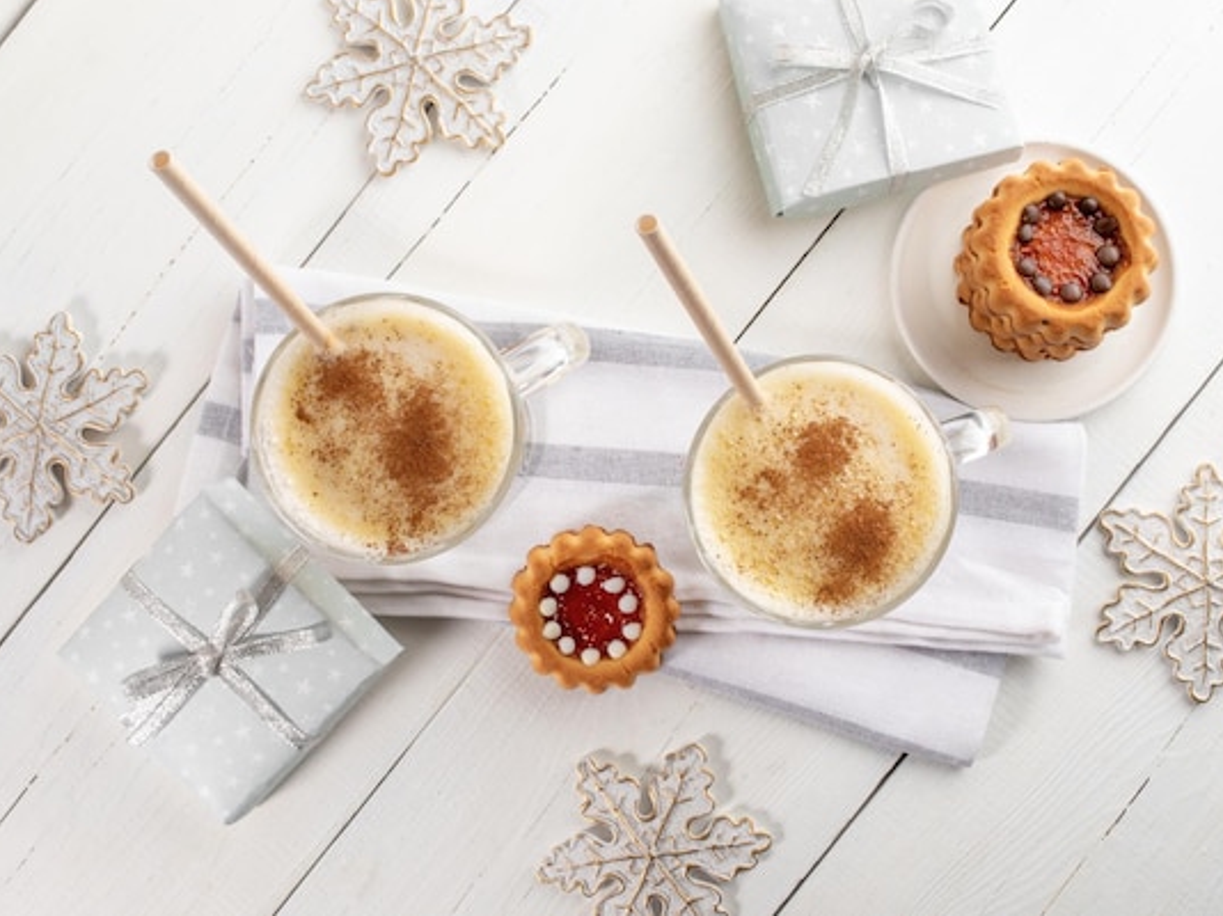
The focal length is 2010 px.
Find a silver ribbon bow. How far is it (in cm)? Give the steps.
Position in the image: (216, 656)
Edges: (124, 715), (324, 621)
Size in pixels = sqrt((324 - 124)**2 + (715 - 621)**2) = 221 px
True size ~ 8.2 cm
Depth = focal length * true size / size in pixels = 2010 * 8.2 / 221 = 74.6 cm
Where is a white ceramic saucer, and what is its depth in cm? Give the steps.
Position in the image: (974, 349)
Edges: (894, 246), (1137, 378)
Size in pixels = sqrt((1137 - 894)**2 + (378 - 246)**2) = 277 px
True size ~ 10.4 cm
Depth = focal length * true size / size in pixels = 2010 * 10.4 / 277 = 75.5 cm
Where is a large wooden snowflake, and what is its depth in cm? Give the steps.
Position in the image: (1203, 582)
Edges: (1196, 470), (1219, 685)
Size in pixels = sqrt((1219 - 1196)**2 + (685 - 470)**2) = 216 px
True size ~ 8.2 cm
Depth = focal length * true size / size in pixels = 2010 * 8.2 / 216 = 76.3 cm
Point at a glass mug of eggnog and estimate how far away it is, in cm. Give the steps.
Position in the image: (397, 424)
Edges: (262, 486), (587, 340)
Size in pixels = sqrt((587 - 262)**2 + (486 - 340)**2) = 356 px
True size ~ 12.6 cm
Depth = focal length * true size / size in pixels = 2010 * 12.6 / 356 = 71.1 cm
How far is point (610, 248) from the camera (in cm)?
77.9
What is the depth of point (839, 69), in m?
0.746
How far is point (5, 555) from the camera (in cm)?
79.3
